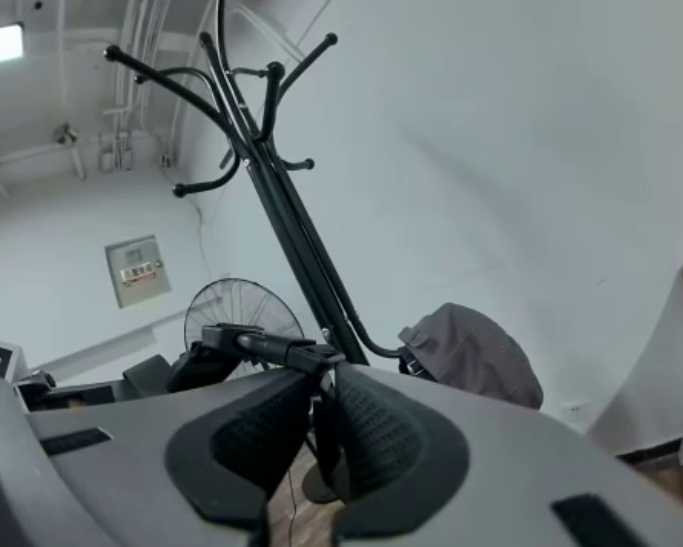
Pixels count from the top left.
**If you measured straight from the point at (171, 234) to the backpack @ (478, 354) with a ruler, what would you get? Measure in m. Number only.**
2.64

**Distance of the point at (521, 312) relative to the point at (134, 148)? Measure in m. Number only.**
3.26

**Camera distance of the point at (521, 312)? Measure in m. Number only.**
0.62

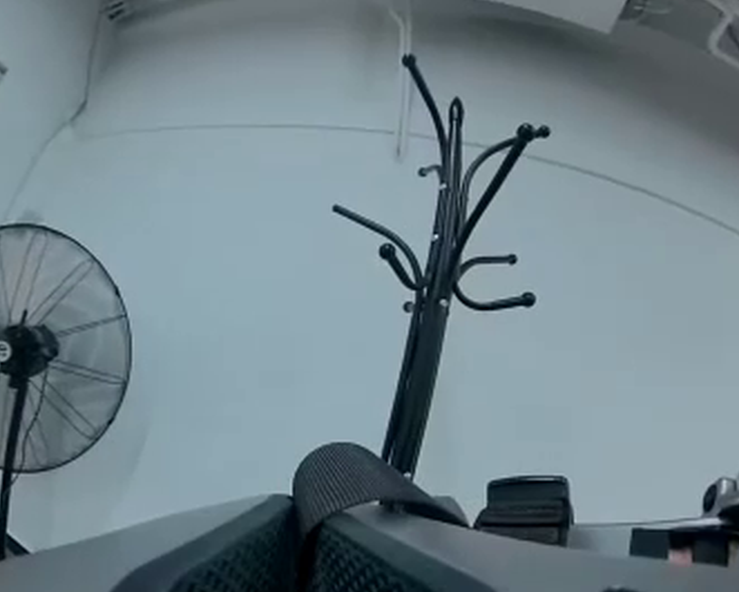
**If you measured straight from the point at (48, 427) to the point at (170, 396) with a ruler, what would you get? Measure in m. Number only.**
0.47

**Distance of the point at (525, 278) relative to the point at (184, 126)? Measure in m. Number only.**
1.68

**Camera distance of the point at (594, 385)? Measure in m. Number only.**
1.10

